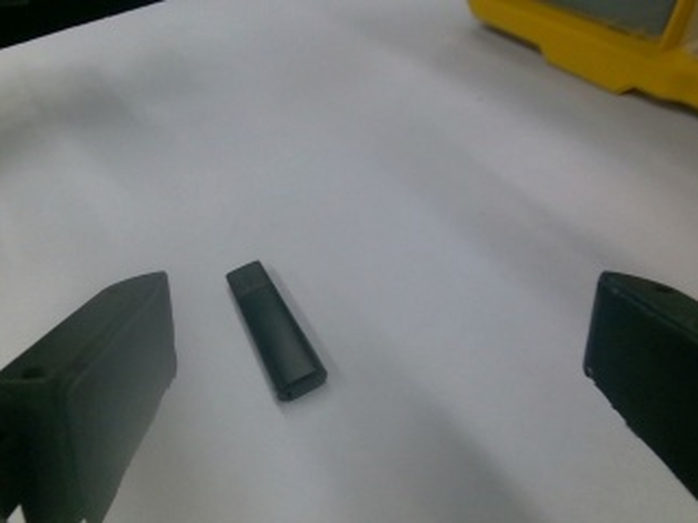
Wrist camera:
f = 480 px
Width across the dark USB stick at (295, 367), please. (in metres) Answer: 0.016m
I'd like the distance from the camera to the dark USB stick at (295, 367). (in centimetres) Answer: 16.3cm
